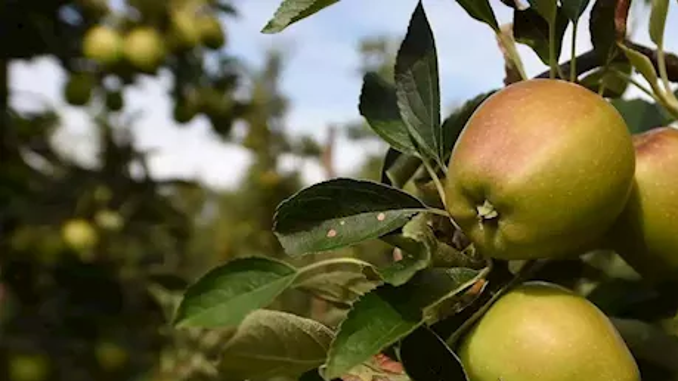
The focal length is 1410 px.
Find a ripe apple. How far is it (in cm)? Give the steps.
Pixel: (539, 172)
Endpoints: (464, 231), (616, 111)
Size in the image = √((616 − 464)² + (231 − 111)²) = 194 px
Real size ≈ 7.0 cm
Distance from the camera = focal length × real size ÷ size in the image = 1410 × 7.0 ÷ 194 = 50.9 cm
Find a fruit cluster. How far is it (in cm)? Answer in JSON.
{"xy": [526, 333], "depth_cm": 50.7}
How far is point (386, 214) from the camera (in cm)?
52.6
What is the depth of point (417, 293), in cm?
50.4
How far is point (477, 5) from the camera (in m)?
0.553
